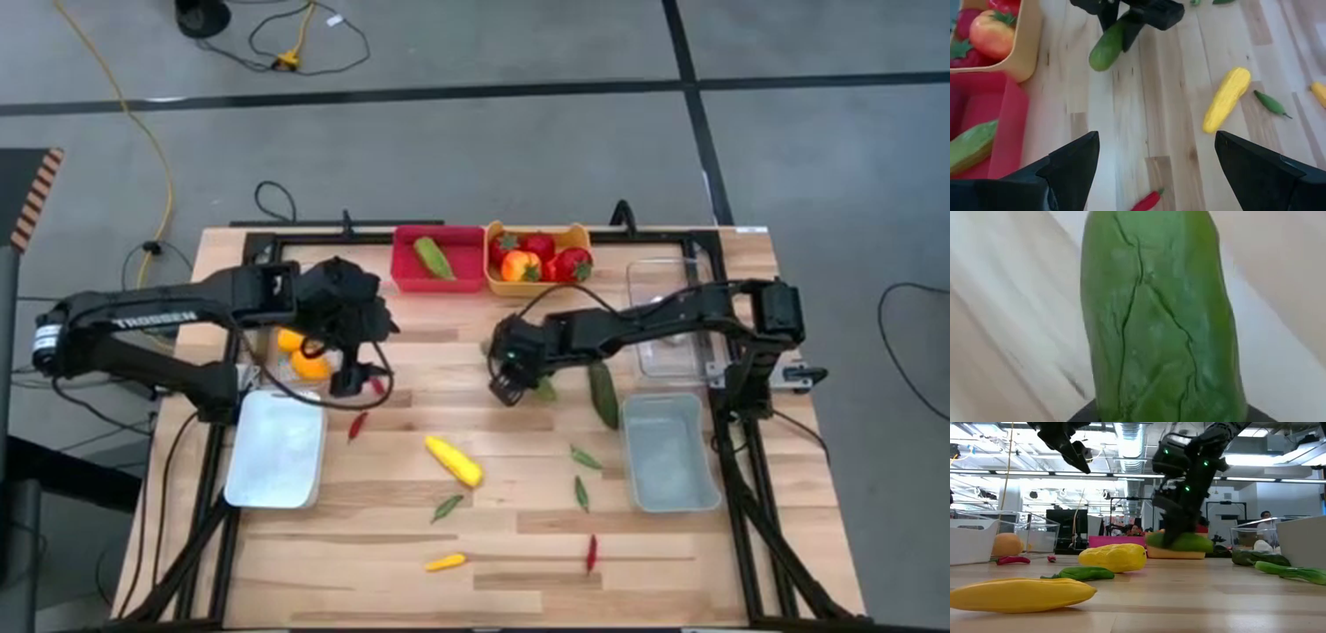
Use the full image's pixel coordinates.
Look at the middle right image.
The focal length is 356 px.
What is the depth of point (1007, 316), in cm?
15.2
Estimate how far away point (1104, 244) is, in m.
0.080
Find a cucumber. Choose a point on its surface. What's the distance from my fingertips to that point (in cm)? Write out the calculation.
Where the fingertips would meet: at (1167, 415), depth: about 10.9 cm
Cucumber: at (1160, 363), depth: about 7.7 cm
Ahead = object depth - fingertip depth = 7.7 - 10.9 = -3.2 cm
Right of the fingertips: about -0.4 cm
Down from the fingertips: about -1.7 cm
Straight-line distance = sqrt(ahead^2 + right^2 + down^2) = sqrt((-3.2)^2 + (-0.4)^2 + (-1.7)^2) = 3.6 cm
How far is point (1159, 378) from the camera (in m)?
0.078
